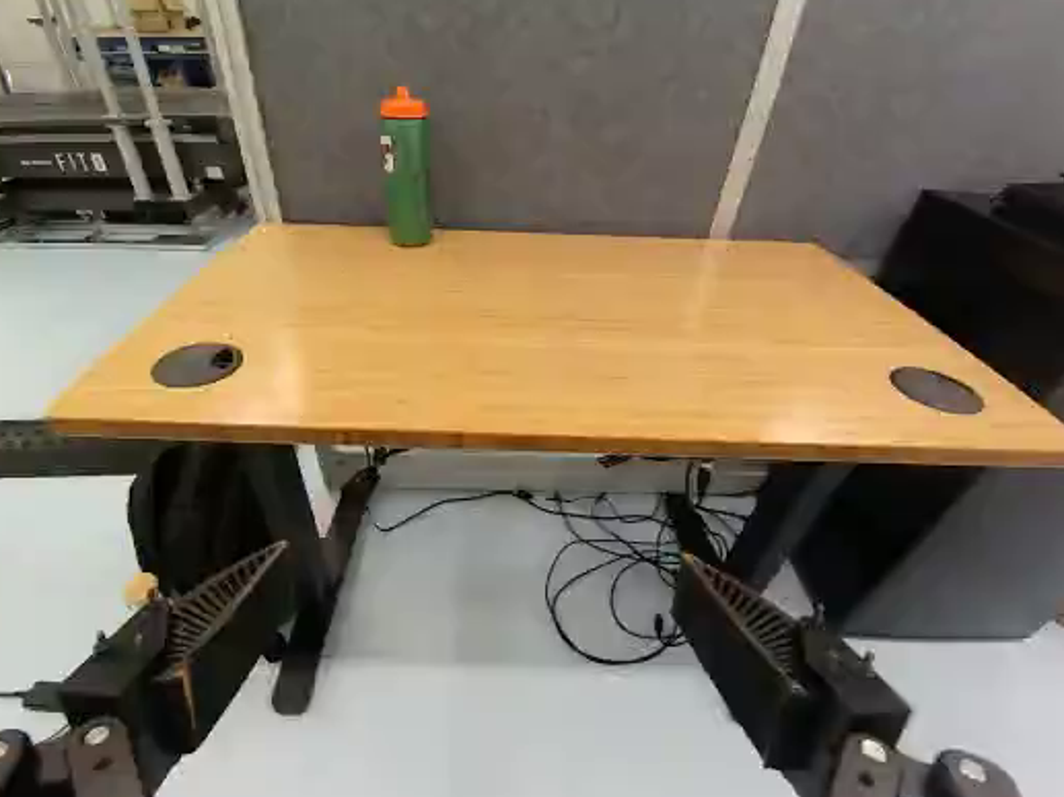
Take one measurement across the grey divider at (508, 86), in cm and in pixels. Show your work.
True size ~ 80.2 cm
Edge pixels: (260, 86), (750, 86)
Size in the image = 750 - 260 = 490 px
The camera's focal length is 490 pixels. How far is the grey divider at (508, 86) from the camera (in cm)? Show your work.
Distance from the camera = focal length * true size / size in the image = 490 * 80.2 / 490 = 80.2 cm
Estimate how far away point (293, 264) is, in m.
0.769
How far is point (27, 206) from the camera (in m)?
2.698
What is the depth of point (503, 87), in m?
0.802
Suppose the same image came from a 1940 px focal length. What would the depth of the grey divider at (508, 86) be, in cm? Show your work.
Distance from the camera = focal length * true size / size in the image = 1940 * 80.2 / 490 = 317.5 cm
